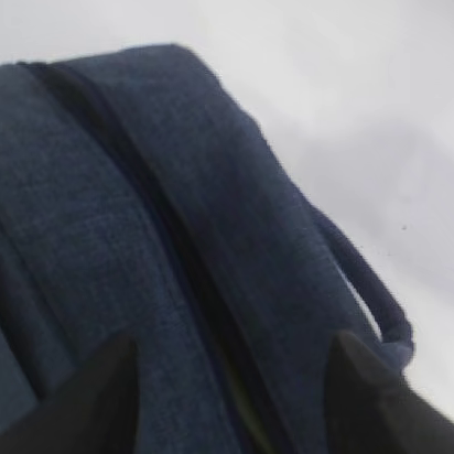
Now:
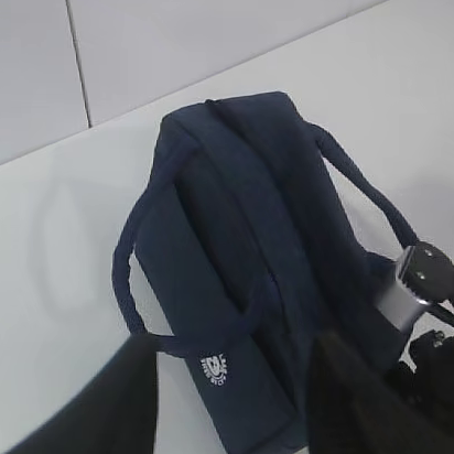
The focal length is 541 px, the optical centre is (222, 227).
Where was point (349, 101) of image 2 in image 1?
[250, 34]
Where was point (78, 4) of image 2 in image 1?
out of view
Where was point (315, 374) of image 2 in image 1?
on the gripper
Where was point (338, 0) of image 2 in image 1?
out of view
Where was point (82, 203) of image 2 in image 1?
out of view
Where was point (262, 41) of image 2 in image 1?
out of view
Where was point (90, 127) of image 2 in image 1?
out of view
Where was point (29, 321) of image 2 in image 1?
out of view
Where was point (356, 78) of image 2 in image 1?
out of view
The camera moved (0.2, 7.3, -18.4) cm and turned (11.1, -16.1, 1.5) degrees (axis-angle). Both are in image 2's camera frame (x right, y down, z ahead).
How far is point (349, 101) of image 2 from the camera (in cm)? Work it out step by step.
Match in image 1: (250, 34)
Lens distortion: small
With the camera's turn undone = (250, 34) rotated by (-11.1, 16.1, -1.5) degrees = (400, 137)
Parallax in x = 400 - 349 = 51 px
Pixels from centre = 400 - 222 = 178 px
Depth = (focal length × move right - pixels from centre × move ahead) / parallax = (541 × 0.2 - 178 × (-18.4)) / 51 = (108.2 - (-3275.2)) / 51 = 3383.4 / 51 = 66.3 cm
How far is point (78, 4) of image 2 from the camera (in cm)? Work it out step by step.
Match in image 1: out of view, so can't triangulate
Depth ≈ 46.8 cm
